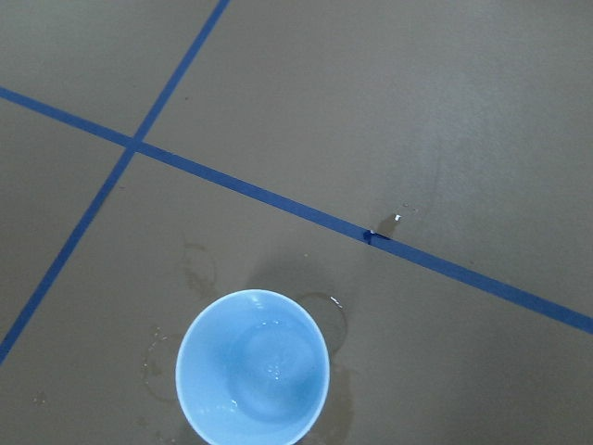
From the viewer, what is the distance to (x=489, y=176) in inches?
12.26

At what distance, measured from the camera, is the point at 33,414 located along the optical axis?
0.29 metres

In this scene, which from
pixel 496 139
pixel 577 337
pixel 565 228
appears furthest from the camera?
pixel 496 139

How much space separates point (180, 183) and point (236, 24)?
15.9cm

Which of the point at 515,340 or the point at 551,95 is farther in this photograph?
the point at 551,95

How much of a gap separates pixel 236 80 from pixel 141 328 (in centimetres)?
21.6

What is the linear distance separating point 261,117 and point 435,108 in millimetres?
139

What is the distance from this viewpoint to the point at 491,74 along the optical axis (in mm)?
338

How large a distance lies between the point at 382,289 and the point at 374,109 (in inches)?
5.66

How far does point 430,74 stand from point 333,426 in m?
0.27

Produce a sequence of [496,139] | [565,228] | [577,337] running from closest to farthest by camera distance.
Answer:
1. [577,337]
2. [565,228]
3. [496,139]

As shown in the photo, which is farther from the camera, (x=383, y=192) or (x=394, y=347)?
(x=383, y=192)

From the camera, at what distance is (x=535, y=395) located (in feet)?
0.86

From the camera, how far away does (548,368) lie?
26.6 cm

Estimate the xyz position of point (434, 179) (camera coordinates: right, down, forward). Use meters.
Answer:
(0.102, -0.031, 0.316)

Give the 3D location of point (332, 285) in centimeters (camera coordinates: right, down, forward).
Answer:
(2.5, 4.5, 30.0)

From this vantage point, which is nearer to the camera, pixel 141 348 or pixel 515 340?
pixel 515 340

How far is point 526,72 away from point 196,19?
28.8 centimetres

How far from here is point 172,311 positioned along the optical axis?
307 millimetres

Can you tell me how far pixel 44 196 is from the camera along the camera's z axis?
1.155 ft

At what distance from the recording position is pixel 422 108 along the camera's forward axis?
336 millimetres

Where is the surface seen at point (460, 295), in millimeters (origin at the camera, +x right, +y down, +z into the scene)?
(110, 50, 287)

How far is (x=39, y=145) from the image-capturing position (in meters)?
0.37
